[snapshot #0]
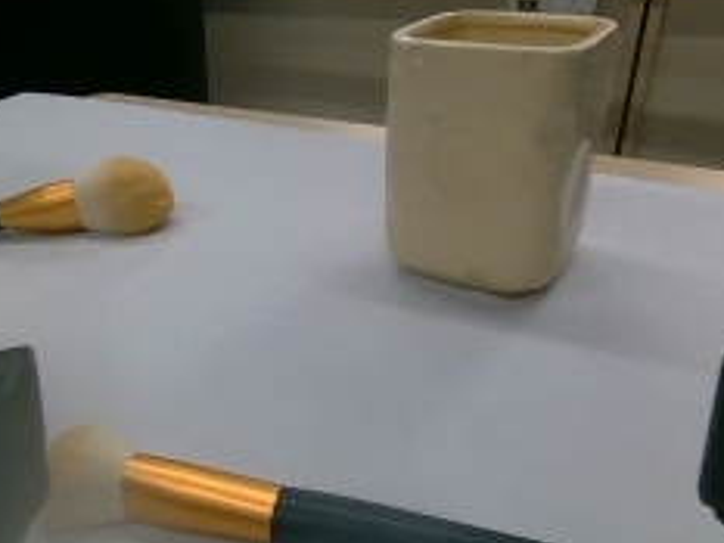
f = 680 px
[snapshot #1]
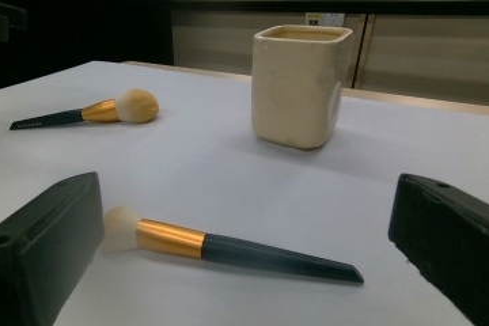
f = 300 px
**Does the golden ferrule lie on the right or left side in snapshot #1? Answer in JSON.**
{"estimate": "left"}

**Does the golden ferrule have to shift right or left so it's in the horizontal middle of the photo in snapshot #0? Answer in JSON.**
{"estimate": "right"}

